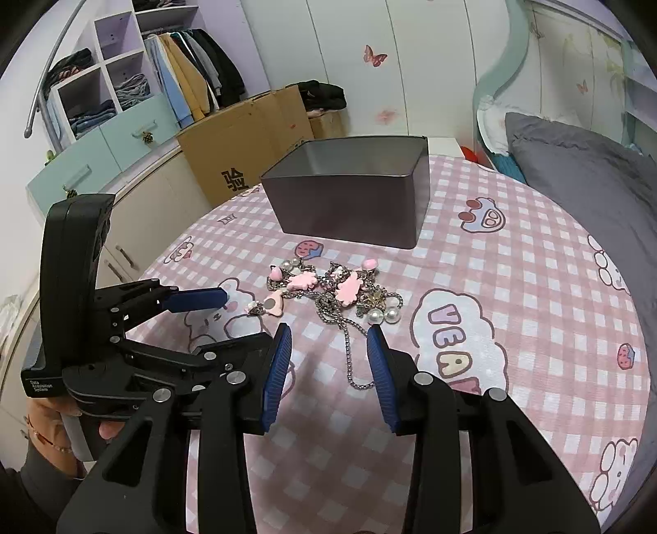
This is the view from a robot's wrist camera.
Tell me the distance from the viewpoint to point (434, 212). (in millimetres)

It's about 231mm away.

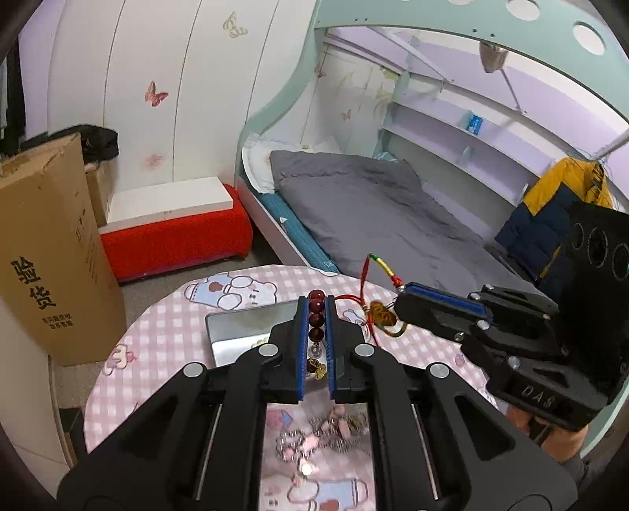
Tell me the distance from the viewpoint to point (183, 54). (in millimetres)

It's about 746mm away.

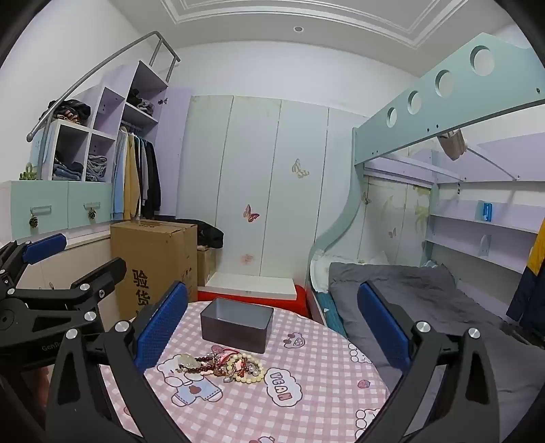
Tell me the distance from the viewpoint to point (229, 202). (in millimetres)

It's about 1597mm away.

